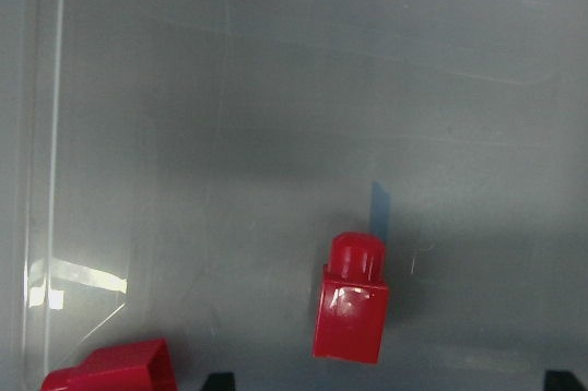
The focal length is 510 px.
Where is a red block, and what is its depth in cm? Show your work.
Position in the image: (351, 320)
Endpoints: (345, 359), (362, 233)
Size in pixels = sqrt((362 - 345)^2 + (359 - 233)^2) = 127 px
Actual size: about 6.0 cm
Depth = focal length * actual size / size in pixels = 510 * 6.0 / 127 = 24.1 cm
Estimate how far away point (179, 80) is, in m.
0.251
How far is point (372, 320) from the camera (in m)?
0.237
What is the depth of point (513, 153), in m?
0.266
